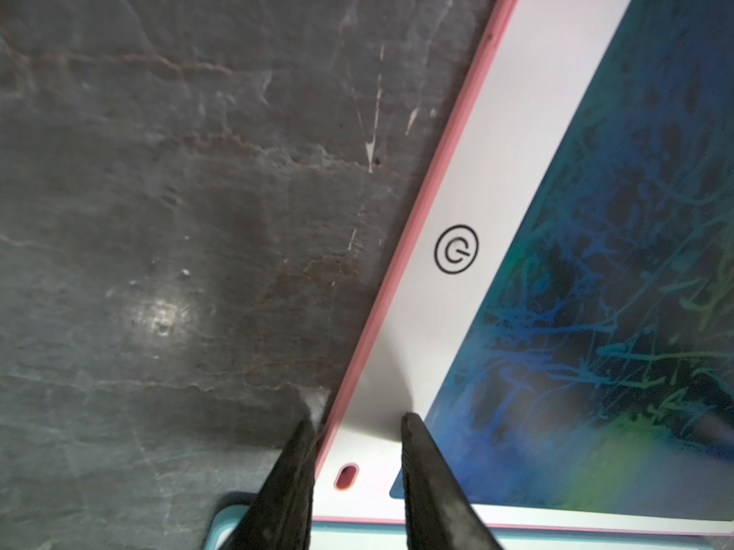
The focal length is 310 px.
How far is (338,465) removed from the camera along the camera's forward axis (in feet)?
0.32

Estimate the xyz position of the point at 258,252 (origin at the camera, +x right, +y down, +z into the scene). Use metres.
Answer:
(-0.026, -0.005, 0.072)

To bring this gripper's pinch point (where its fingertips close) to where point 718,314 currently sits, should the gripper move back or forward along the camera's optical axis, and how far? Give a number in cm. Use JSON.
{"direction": "forward", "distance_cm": 2.3}

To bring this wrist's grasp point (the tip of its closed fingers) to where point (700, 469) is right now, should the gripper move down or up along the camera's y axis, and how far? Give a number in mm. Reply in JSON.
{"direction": "down", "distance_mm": 42}

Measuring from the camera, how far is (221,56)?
58 millimetres

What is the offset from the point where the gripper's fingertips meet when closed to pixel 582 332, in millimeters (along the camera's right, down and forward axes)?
(75, -30, 9)

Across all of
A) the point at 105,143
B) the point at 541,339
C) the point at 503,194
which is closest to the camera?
the point at 105,143

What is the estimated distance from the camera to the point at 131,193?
62 millimetres

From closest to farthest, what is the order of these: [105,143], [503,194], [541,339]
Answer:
[105,143] < [503,194] < [541,339]

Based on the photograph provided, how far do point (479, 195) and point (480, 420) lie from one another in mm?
72

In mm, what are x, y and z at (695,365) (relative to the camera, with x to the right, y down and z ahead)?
(132, 34, 128)

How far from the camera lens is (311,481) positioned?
0.302ft

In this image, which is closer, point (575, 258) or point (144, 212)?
point (144, 212)

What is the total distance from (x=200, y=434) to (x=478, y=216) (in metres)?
0.09

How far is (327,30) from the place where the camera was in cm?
6.1

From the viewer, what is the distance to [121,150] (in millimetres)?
59

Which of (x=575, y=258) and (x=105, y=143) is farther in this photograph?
(x=575, y=258)

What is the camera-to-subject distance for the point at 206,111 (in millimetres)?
61

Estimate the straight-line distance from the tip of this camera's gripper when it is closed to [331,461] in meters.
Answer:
0.01

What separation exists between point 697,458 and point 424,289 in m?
0.18

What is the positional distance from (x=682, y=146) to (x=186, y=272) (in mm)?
137

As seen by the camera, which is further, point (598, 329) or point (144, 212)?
point (598, 329)

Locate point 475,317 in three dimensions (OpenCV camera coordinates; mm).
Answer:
(32, 12, 92)

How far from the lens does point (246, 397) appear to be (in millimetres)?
85

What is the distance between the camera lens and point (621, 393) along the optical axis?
12.3 cm

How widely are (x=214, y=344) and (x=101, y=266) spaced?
0.03 m
